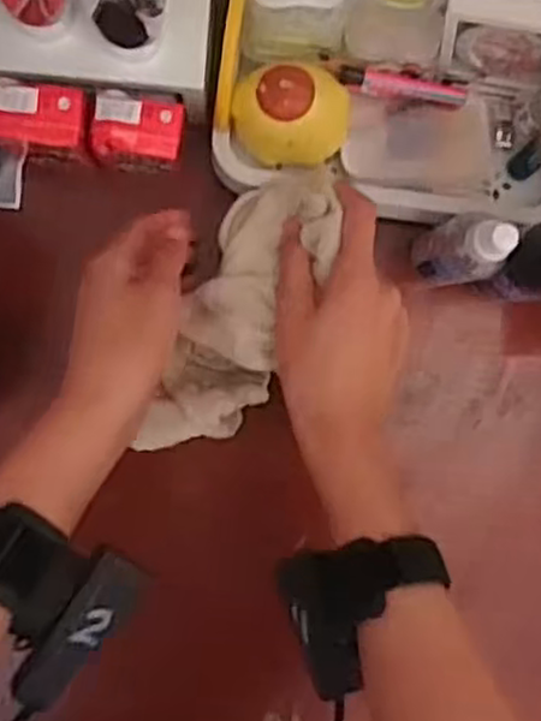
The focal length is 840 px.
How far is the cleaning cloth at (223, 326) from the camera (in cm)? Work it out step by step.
Endpoints: (311, 169), (183, 443)
Physical size ≈ 17.4 cm
Size in the image = √((311 - 183)² + (443 - 169)²) = 302 px
Depth = focal length · physical size / size in the image = 840 · 17.4 / 302 = 48.4 cm
